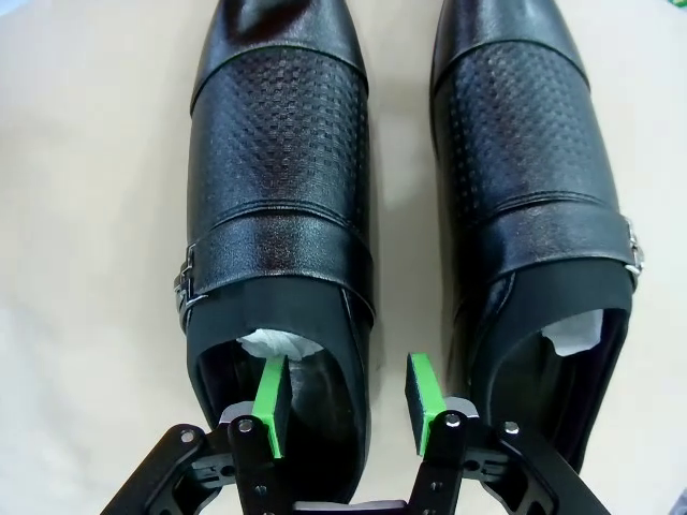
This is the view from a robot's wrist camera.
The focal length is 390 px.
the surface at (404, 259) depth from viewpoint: 0.206 m
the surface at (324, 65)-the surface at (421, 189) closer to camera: the surface at (324, 65)
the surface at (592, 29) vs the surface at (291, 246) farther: the surface at (592, 29)
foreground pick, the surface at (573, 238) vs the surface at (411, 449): the surface at (573, 238)
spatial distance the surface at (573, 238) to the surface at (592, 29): 0.158 m
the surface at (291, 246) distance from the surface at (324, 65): 0.080 m
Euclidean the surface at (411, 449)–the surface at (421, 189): 0.168 m
